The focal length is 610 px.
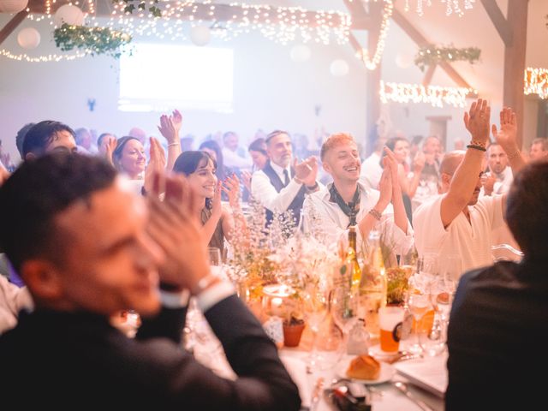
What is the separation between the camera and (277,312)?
6.57 ft

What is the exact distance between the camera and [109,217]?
2.85 feet

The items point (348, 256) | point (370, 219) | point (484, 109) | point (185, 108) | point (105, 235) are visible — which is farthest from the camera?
point (185, 108)

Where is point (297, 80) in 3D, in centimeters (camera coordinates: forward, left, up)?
(1359, -53, 281)

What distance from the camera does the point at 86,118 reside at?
12352 mm

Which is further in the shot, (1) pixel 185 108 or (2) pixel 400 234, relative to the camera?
(1) pixel 185 108

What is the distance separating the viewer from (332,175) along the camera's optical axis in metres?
3.58

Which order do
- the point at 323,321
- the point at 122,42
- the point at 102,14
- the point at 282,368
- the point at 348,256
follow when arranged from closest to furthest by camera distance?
the point at 282,368 < the point at 323,321 < the point at 348,256 < the point at 122,42 < the point at 102,14

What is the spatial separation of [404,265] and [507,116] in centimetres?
97

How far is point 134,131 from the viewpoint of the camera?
23.6 feet

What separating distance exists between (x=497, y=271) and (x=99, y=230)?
817 mm

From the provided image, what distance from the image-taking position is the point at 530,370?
45.4 inches

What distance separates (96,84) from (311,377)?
11.7 m

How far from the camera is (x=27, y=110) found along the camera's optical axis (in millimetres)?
12047

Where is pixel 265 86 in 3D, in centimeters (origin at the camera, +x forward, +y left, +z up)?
(1330, 20, 262)

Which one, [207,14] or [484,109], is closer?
[484,109]

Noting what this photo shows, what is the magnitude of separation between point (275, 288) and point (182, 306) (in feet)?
4.20

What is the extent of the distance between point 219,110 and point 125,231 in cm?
1202

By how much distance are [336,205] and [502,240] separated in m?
0.94

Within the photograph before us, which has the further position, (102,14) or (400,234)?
(102,14)

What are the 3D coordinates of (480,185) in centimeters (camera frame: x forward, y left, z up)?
(283, -96, 9)

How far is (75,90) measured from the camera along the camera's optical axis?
1226 cm

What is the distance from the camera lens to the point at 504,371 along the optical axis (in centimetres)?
118
